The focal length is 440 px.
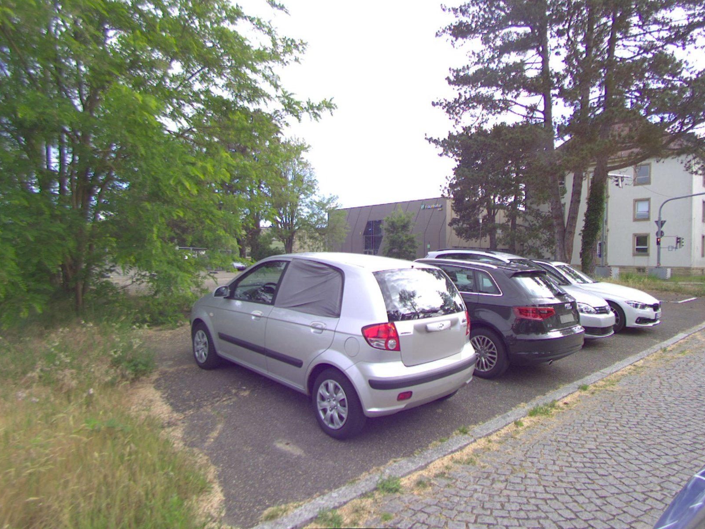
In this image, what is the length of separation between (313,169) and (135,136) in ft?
134

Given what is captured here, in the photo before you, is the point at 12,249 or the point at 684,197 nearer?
the point at 12,249

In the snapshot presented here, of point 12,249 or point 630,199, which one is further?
point 630,199

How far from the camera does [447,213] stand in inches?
2455

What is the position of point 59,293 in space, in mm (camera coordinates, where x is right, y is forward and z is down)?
(-6012, 9057, 576)

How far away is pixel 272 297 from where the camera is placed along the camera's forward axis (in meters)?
4.54

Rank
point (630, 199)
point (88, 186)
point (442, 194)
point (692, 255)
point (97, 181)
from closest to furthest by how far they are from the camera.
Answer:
point (97, 181) → point (88, 186) → point (442, 194) → point (692, 255) → point (630, 199)

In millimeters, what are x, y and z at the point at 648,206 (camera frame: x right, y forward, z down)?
(30038, 44034, -5698)

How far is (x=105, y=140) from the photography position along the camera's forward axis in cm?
526

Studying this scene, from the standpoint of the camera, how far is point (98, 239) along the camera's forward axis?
6968mm

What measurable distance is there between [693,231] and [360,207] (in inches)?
1850

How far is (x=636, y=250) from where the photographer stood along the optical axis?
4452 centimetres

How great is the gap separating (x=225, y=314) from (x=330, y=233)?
143 feet

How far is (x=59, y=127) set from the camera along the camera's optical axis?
540 centimetres

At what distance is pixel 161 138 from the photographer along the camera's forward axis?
17.2 feet

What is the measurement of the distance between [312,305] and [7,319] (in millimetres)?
3797

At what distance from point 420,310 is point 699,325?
10.4 meters

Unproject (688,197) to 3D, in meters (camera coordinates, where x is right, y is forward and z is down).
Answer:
(31.98, 41.27, -6.16)

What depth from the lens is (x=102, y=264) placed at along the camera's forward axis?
664cm

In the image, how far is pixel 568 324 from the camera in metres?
5.65

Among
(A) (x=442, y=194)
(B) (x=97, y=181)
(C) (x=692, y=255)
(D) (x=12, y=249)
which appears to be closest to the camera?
(D) (x=12, y=249)

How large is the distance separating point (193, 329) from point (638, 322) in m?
8.60

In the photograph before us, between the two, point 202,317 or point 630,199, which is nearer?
point 202,317
